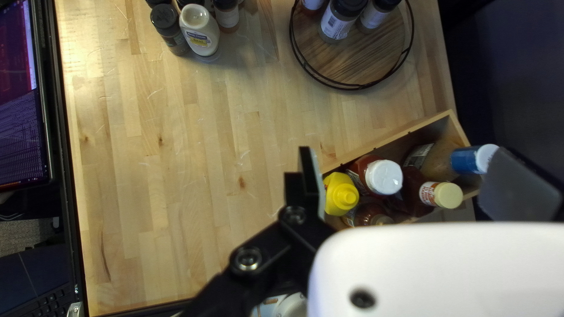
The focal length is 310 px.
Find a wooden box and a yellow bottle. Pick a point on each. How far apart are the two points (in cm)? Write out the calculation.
Wooden box: pixel (435, 129), depth: about 54.7 cm
Yellow bottle: pixel (341, 200), depth: about 45.7 cm
Offset in the image plane: about 21.8 cm
Depth offset = 54.7 - 45.7 = 9.0 cm
Total distance = sqrt(offset in the image plane^2 + depth offset^2) = sqrt(21.8^2 + 9.0^2) = 23.6 cm
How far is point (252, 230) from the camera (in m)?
0.592
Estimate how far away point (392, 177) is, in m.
0.456
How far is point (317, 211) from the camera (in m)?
0.121
